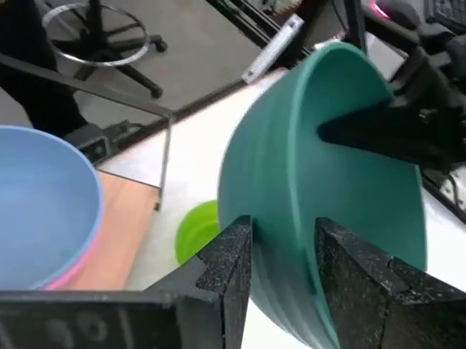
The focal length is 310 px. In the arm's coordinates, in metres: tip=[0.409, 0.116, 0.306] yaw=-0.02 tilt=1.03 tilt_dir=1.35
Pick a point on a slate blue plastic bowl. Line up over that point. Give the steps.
Slate blue plastic bowl: pixel (21, 190)
Where the gripper would land: (284, 229)
Error right in the picture ≈ -0.167 m
Error up in the picture ≈ 0.108 m
Picture right, in the arm's axes = (cos(yaw), sin(yaw)) = (cos(-0.02), sin(-0.02)) = (1.000, -0.020)
Picture up, in the arm's axes = (-sin(yaw), cos(yaw)) = (0.020, 1.000)
Move = error right * picture right + error up * picture up = -0.167 * (1.000, -0.020) + 0.108 * (0.020, 1.000) = (-0.165, 0.111) m
New position = tip + move = (0.409, 0.116) + (-0.165, 0.111) = (0.244, 0.227) m
Length of the move = sqrt((-0.165)^2 + 0.111^2) = 0.199 m
Lined up before the move (within 0.02 m)? 0.199 >= 0.02, so no
